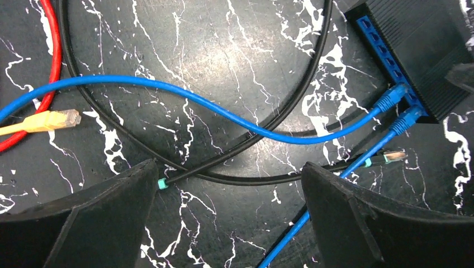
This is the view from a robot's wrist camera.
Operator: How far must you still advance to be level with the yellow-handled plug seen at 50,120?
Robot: 0.040 metres
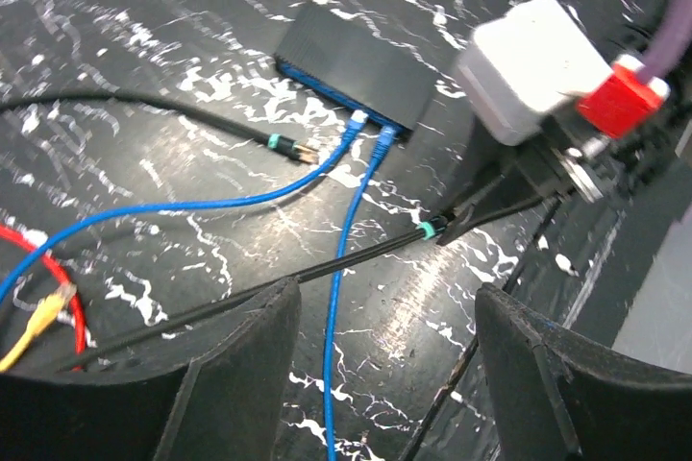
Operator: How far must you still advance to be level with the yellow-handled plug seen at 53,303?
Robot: 0.075 metres
